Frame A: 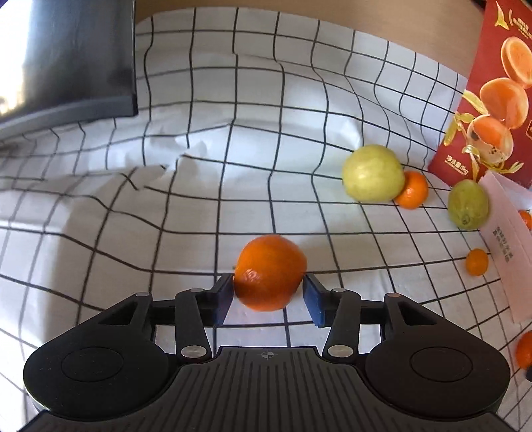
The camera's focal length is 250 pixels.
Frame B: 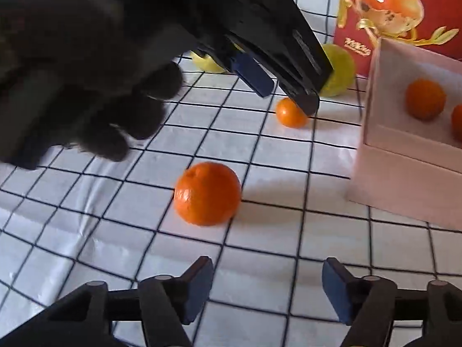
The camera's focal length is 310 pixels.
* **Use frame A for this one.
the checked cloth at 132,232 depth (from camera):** 169 mm
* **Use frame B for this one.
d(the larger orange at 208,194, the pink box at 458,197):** 165 mm
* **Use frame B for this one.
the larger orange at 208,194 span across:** 43 mm
